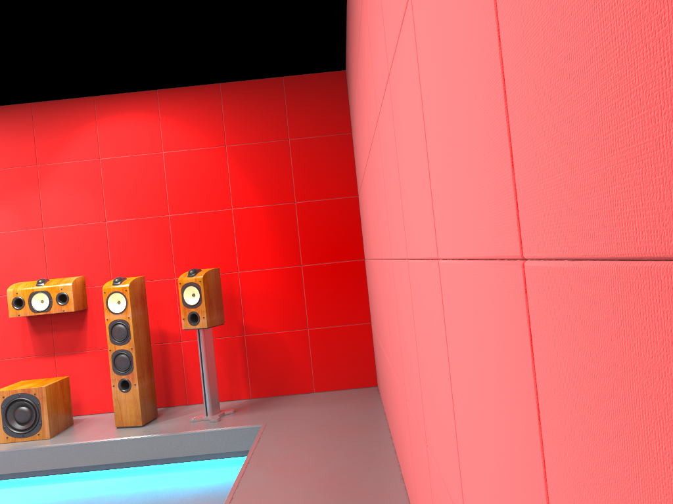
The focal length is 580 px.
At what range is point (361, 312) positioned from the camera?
4.56 metres

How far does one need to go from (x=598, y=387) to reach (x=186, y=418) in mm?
4090

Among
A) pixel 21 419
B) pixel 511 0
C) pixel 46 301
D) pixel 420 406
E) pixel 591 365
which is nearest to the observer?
pixel 591 365

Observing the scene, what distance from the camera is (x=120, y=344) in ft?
13.3

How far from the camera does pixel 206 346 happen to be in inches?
160

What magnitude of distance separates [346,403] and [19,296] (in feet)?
8.40

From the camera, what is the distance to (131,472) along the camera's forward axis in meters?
3.86

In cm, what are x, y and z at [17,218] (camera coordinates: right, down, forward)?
(-252, -26, 460)

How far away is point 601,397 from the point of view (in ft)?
1.37

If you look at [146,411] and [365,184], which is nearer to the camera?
[365,184]

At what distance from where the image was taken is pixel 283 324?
457cm

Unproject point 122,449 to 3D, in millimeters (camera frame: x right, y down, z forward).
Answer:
(-1386, 1284, 3777)

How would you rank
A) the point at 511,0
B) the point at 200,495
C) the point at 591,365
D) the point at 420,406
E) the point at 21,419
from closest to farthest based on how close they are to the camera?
the point at 591,365, the point at 511,0, the point at 420,406, the point at 200,495, the point at 21,419

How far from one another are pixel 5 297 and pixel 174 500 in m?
2.37

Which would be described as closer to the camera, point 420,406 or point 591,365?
point 591,365

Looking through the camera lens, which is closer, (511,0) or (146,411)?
(511,0)

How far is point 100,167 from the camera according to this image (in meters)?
4.60

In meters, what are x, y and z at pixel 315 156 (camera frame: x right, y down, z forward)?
(-0.17, -0.75, 4.58)

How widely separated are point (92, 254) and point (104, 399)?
114 cm

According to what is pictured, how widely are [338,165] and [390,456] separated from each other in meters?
2.38

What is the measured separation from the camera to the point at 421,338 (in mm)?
1437

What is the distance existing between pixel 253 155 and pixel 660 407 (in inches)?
174

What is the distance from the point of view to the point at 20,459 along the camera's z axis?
12.4ft
